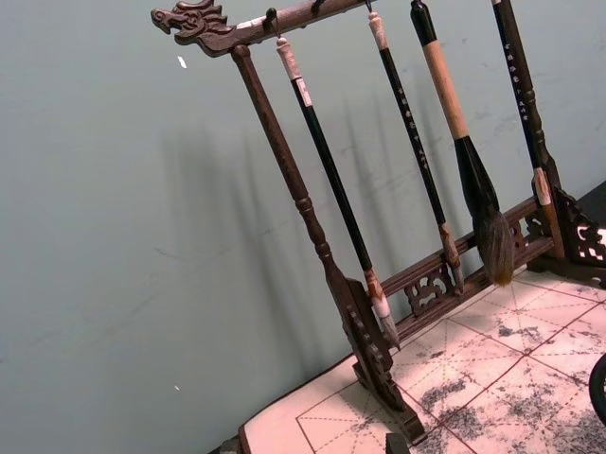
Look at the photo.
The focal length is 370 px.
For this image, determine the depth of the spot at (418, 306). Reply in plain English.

Roughly 12.4 inches.

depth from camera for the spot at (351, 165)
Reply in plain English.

Roughly 15.9 inches from the viewpoint.

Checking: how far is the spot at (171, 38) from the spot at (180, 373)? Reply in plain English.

Around 12.6 inches, point to point.

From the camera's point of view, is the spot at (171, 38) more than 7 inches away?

Yes

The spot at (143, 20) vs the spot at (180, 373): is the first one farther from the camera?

No

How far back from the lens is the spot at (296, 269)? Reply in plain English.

Depth: 15.8 inches.

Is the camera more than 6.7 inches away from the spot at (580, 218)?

Yes

